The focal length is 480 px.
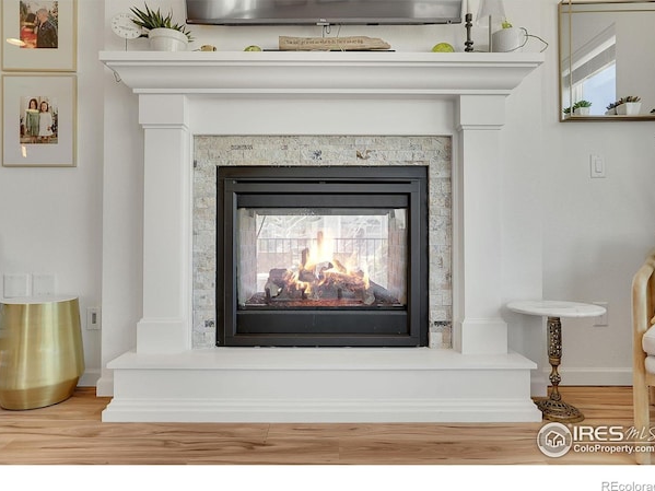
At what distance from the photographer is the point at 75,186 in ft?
7.67

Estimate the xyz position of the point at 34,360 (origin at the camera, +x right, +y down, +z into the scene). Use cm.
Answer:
(-123, 48, 200)

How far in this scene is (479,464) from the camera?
5.10ft

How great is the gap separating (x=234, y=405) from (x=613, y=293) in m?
1.90

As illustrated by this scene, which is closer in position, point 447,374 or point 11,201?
point 447,374

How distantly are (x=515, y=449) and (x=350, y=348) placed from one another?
798 millimetres

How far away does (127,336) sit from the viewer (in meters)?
2.22

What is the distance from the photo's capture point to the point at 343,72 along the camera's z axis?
2.02m

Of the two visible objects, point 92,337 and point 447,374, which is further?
point 92,337

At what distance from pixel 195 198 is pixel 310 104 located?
2.23 ft

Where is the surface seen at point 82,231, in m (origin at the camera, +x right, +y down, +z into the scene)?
(-1.20, -0.07, 2.34)

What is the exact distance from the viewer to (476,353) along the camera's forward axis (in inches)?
81.9

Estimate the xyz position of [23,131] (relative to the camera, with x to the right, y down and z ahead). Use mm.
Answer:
(-1474, -551, 2314)

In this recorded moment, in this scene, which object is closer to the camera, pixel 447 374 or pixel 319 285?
pixel 447 374

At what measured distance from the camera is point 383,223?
2.29 m

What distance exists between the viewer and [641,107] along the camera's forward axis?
238 centimetres

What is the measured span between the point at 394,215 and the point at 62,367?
1.63 meters

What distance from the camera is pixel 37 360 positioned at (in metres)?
2.01

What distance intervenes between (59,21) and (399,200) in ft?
6.13

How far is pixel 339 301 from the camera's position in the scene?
2.29 meters

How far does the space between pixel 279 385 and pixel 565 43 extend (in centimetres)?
210
